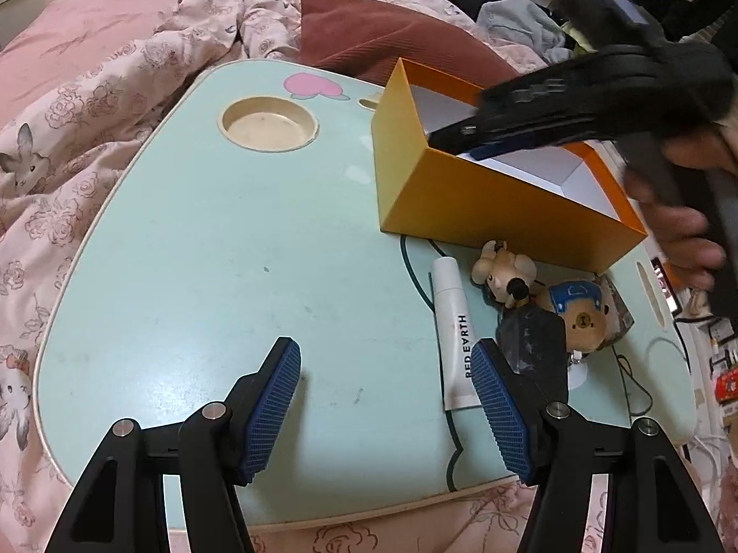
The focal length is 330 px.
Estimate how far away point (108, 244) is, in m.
0.128
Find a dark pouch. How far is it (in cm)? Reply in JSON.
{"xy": [534, 344], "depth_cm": 15.3}
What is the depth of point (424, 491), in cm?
12.2
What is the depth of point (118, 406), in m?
0.095
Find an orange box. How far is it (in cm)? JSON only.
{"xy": [493, 212], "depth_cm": 18.9}
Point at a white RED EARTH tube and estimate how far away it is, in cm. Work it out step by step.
Pixel: (458, 336)
Edge pixels: (437, 335), (474, 331)
Size in the image = sqrt((474 - 437)^2 + (335 - 331)^2) = 37 px
Actual size ≈ 1.9 cm
Distance = focal length * actual size / size in the image = 330 * 1.9 / 37 = 16.9 cm
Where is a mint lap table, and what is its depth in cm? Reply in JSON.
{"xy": [224, 249], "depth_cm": 15.5}
